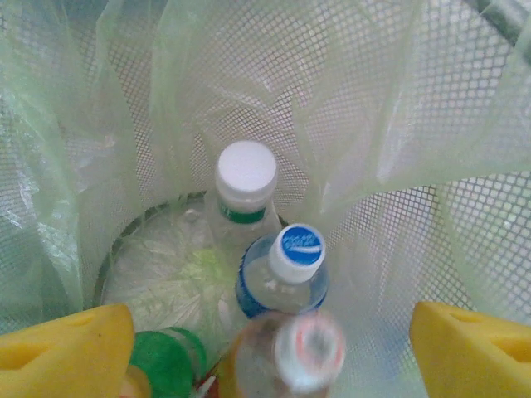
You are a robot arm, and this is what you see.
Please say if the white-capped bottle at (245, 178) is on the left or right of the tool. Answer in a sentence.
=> Measured against the claw, the white-capped bottle at (245, 178) lies left.
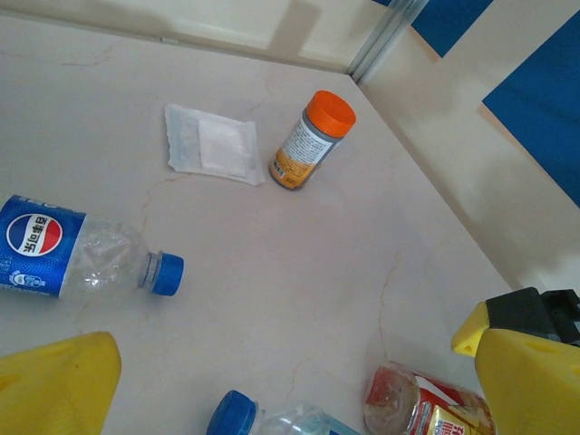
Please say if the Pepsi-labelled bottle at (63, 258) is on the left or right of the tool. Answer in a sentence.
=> Measured against the claw, the Pepsi-labelled bottle at (63, 258) lies left.
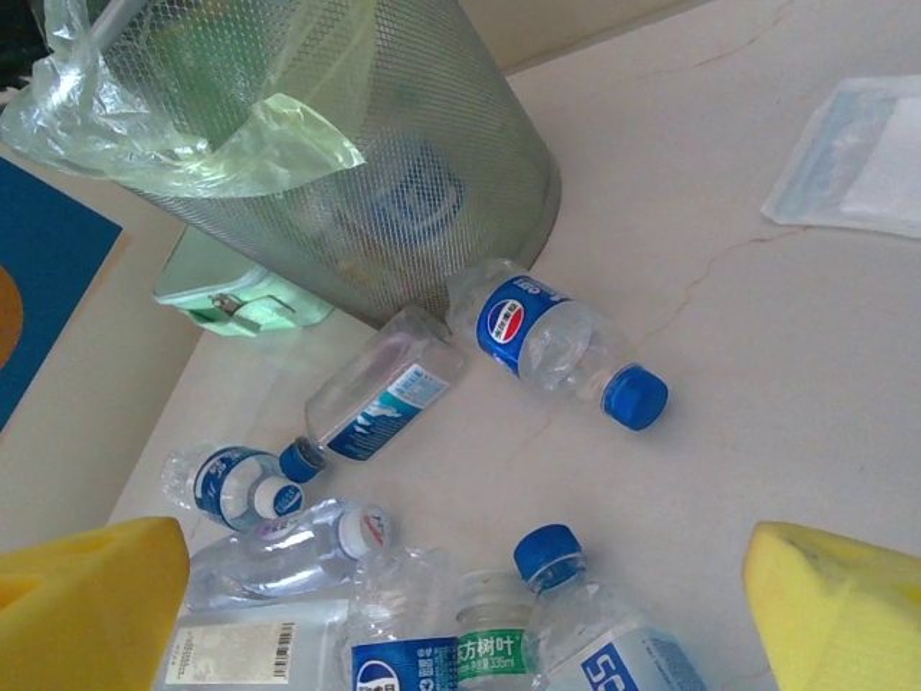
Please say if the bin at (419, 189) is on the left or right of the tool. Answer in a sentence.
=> Measured against the claw, the bin at (419, 189) lies left.
